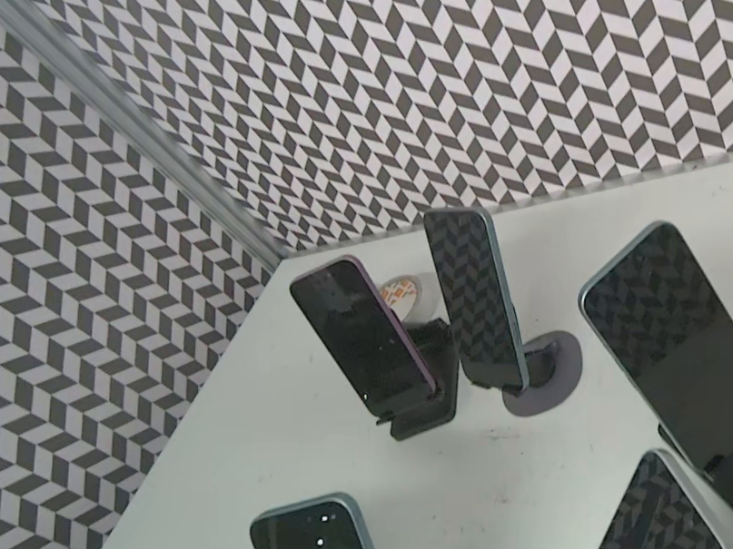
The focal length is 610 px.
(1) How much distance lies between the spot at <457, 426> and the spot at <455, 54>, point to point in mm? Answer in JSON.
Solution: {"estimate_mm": 355}
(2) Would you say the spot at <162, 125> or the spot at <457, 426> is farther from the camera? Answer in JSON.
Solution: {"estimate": "spot at <162, 125>"}
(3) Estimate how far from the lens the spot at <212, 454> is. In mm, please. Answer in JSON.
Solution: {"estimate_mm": 782}
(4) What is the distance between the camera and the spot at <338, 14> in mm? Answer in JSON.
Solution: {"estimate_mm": 662}
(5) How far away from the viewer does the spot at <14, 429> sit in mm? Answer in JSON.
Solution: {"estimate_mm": 839}
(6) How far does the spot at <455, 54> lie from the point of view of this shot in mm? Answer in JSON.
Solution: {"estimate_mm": 631}
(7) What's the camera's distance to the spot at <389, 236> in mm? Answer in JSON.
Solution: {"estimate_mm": 912}
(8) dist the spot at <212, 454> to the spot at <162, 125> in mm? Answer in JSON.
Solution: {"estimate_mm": 415}
